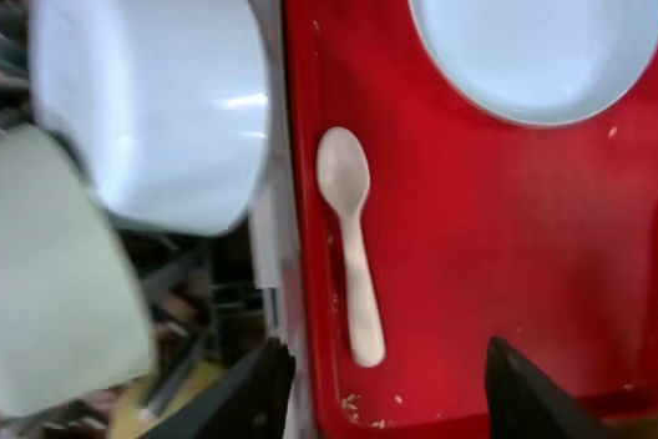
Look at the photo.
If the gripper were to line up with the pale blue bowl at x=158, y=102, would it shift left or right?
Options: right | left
left
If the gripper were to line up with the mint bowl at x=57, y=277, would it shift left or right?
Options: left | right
left
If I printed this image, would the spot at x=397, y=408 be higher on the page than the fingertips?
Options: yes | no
no
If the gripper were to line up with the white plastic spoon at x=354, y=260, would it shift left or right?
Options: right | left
left
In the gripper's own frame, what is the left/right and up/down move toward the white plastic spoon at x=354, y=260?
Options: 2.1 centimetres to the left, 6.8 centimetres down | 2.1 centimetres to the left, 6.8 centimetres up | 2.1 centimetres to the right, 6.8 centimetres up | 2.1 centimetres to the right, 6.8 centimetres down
2.1 centimetres to the left, 6.8 centimetres down
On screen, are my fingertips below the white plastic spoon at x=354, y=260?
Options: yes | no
yes
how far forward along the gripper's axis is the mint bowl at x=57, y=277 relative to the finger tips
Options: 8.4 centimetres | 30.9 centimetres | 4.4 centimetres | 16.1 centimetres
4.4 centimetres
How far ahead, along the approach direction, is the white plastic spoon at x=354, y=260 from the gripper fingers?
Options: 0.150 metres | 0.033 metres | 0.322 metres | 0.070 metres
0.150 metres
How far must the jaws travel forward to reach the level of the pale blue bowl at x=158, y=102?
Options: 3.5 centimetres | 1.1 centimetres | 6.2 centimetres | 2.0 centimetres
6.2 centimetres
